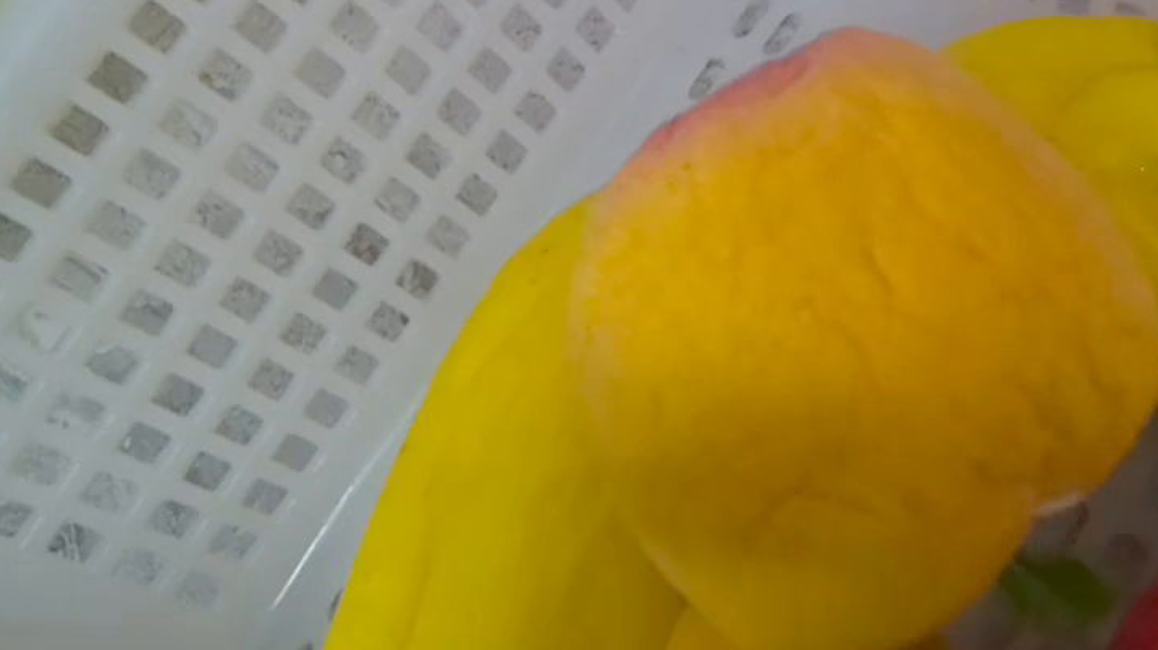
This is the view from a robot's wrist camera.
**From the viewpoint of someone looking back toward the camera, is the orange-yellow fruit at (870,341) on their right or left?
(A) right
(B) left**
B

**If you swept your gaze across the photo from one side edge to the other, which edge, right or left, should you start from to reach the orange-yellow fruit at (870,341) as late as possible?
(A) left
(B) right**
A

